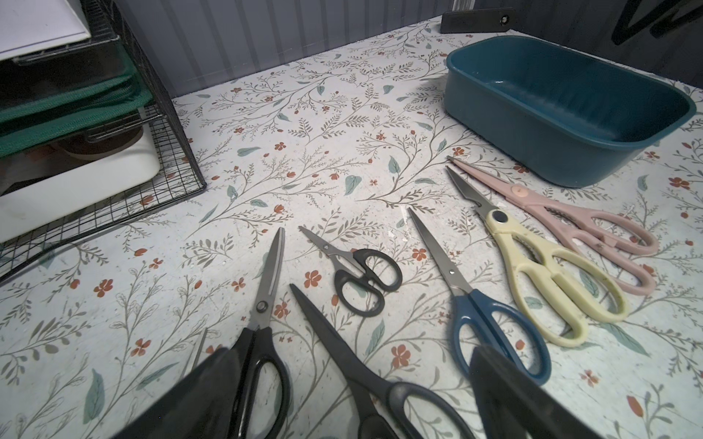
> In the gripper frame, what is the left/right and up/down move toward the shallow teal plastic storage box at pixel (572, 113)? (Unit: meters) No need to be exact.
Right 0.30 meters / up 0.06 meters
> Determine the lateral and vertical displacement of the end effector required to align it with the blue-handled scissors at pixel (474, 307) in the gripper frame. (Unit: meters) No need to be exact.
Right 0.10 meters / down 0.06 meters
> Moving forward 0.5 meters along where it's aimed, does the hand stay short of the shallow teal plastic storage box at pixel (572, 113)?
No
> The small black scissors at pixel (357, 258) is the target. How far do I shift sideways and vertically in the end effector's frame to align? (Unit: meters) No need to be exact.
Right 0.01 meters / down 0.05 meters
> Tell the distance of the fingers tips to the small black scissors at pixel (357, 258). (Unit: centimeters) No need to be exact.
14 centimeters
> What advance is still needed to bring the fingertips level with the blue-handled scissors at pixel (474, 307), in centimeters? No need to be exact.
9 centimeters
